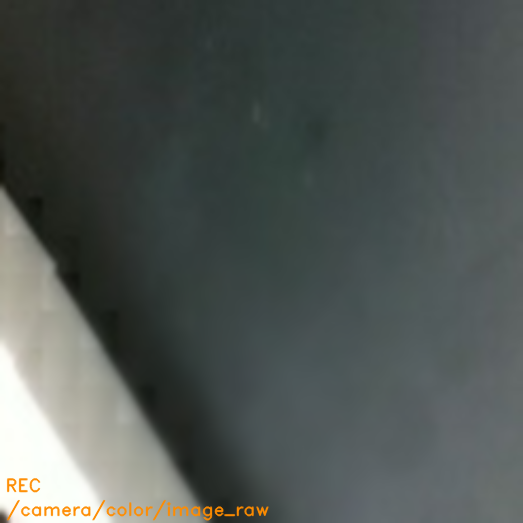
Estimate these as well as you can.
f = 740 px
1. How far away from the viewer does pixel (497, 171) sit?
approximately 7.3in
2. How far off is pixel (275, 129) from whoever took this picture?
approximately 7.3in
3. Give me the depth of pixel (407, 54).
approximately 7.0in
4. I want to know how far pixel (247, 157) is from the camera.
approximately 7.4in
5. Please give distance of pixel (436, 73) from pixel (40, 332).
approximately 4.0in
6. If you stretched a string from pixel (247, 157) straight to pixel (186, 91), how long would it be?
approximately 0.7in
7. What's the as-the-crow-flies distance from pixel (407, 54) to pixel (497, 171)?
approximately 1.1in
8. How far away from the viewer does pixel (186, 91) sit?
approximately 7.2in
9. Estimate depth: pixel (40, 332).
approximately 7.2in
